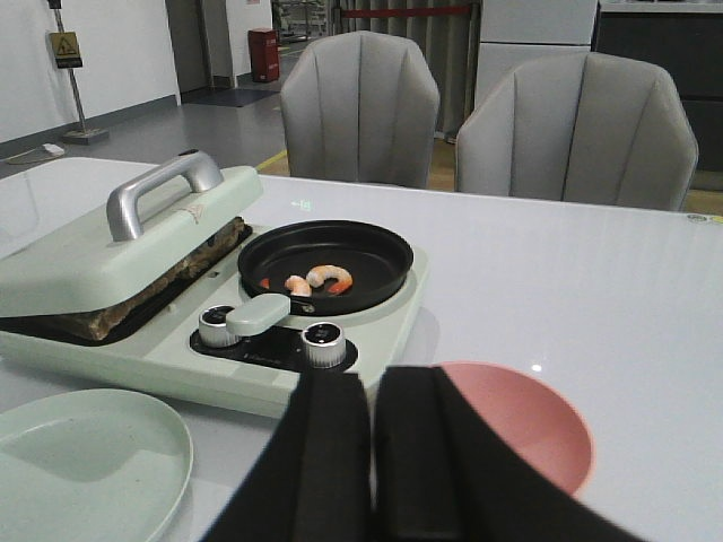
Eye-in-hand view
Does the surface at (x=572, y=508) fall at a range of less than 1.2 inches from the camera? no
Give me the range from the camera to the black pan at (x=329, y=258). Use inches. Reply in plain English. The z-distance from the camera to the black pan at (x=329, y=258) is 22.1 inches.
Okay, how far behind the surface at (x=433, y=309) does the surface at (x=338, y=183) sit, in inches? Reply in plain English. The surface at (x=338, y=183) is farther from the camera than the surface at (x=433, y=309) by 13.9 inches.
